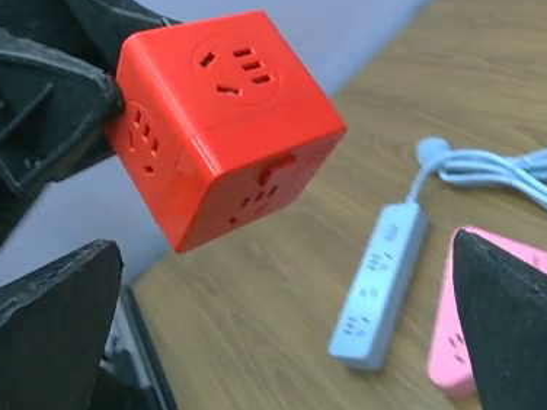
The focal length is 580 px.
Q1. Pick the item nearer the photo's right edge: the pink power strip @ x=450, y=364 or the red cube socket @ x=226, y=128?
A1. the pink power strip

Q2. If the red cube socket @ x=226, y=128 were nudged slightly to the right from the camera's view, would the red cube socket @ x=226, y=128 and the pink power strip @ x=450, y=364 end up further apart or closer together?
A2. closer together

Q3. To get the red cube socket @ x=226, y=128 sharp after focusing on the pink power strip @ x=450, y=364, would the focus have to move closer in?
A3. yes

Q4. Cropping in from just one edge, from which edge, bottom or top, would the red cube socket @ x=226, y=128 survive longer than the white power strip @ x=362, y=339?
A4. bottom

